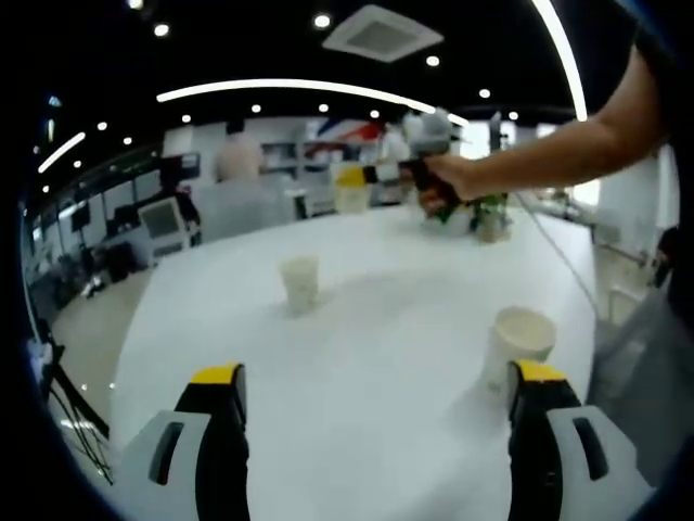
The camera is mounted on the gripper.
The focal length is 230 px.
Query: Camera distance of the surface at x=179, y=322? Report lengths in mm. Answer in JSON.
Result: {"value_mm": 342}
Query: 700 mm: is the surface at x=396, y=220 farther than that from the camera? Answer in JSON.
Result: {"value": true}
Query: How far back from the lens is the surface at x=260, y=391? Report lengths in mm. Answer in JSON.
Result: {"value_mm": 235}
Query: camera to the surface at x=370, y=91 distance pls
Report lengths in mm. Answer in JSON.
Result: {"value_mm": 3383}
Query: Find the depth of the surface at x=562, y=326. Report lengths in mm. Answer in JSON.
Result: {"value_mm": 310}
Query: Pick the nearer of the surface at x=535, y=107 and the surface at x=423, y=354. Answer in JSON.
Result: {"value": "surface at x=423, y=354"}
Query: How far is it from the surface at x=179, y=322 over to the surface at x=370, y=91? Report lengths in mm. Answer in JSON.
Result: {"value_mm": 4542}
